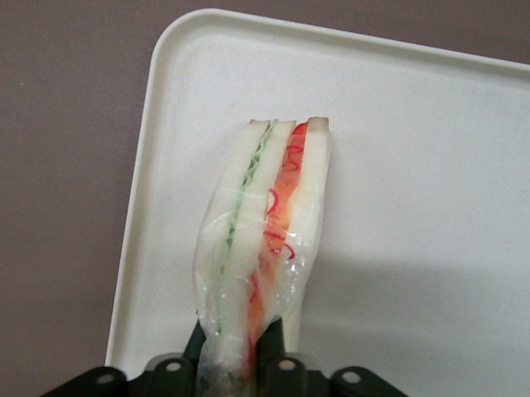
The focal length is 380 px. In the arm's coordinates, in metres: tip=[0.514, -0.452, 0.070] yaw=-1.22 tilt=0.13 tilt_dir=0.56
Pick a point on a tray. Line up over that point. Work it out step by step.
Tray: at (442, 172)
Where the gripper would land: (241, 336)
Error right in the image ≈ 0.114 m
Error up in the image ≈ 0.074 m
Image right, in the arm's axes = (cos(yaw), sin(yaw)) = (cos(-1.22), sin(-1.22)) = (0.344, -0.939)
Image up, in the arm's axes = (-sin(yaw), cos(yaw)) = (0.939, 0.344)
Move = error right · image right + error up · image up = 0.114 · (0.344, -0.939) + 0.074 · (0.939, 0.344) = (0.109, -0.082) m
Goal = tip + move = (0.514, -0.452) + (0.109, -0.082) = (0.623, -0.534) m
Length of the move = √(0.109² + (-0.082)²) = 0.136 m
Lined up before moving (within 0.02 m)? 0.136 ≥ 0.02, so no
